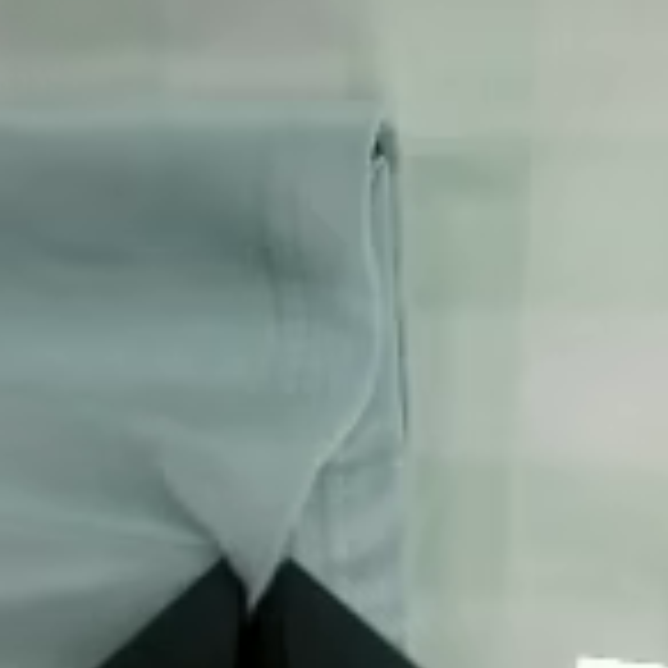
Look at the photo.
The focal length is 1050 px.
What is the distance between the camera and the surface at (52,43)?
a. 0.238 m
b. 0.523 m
a. 0.238 m
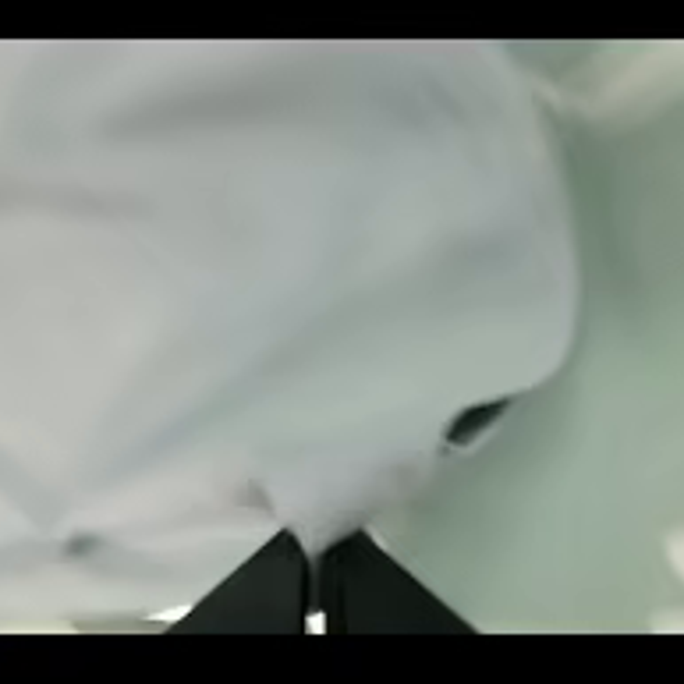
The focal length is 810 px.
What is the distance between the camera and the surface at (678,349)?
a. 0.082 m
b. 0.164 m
b. 0.164 m
